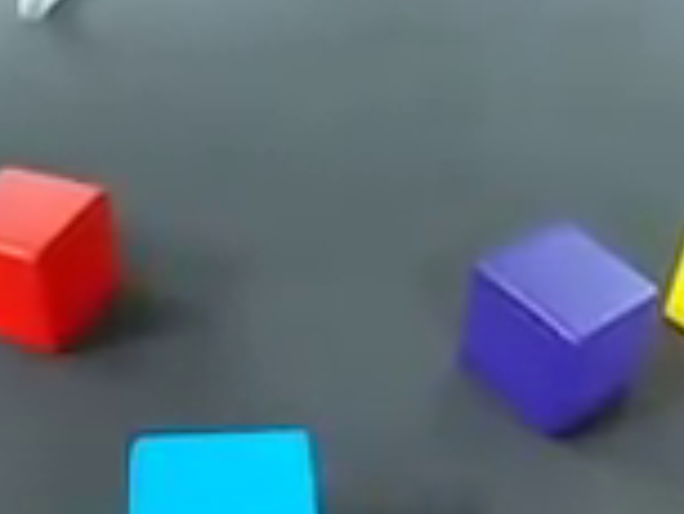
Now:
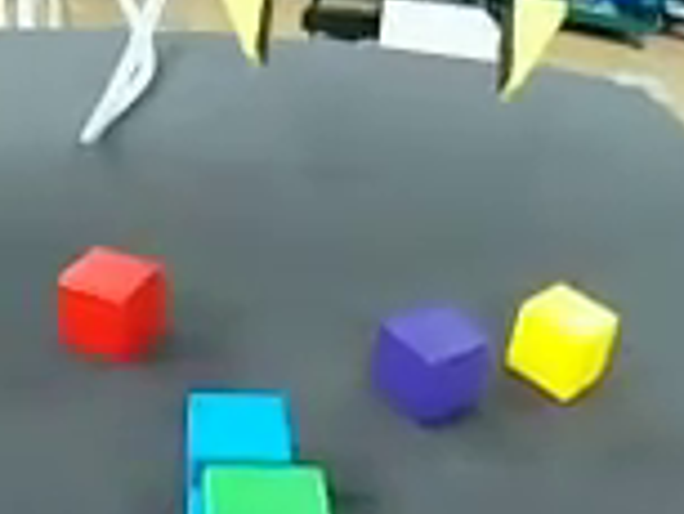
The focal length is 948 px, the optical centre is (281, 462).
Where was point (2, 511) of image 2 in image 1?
out of view
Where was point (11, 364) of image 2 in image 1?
out of view
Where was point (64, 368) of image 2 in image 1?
out of view
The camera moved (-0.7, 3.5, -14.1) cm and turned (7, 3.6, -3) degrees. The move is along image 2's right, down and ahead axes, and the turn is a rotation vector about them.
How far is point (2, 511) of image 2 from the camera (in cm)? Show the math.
Same point in image 1: out of view, so can't triangulate
Depth by eye ≈ 29.5 cm
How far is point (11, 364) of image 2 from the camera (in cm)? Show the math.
Same point in image 1: out of view, so can't triangulate
Depth by eye ≈ 35.2 cm
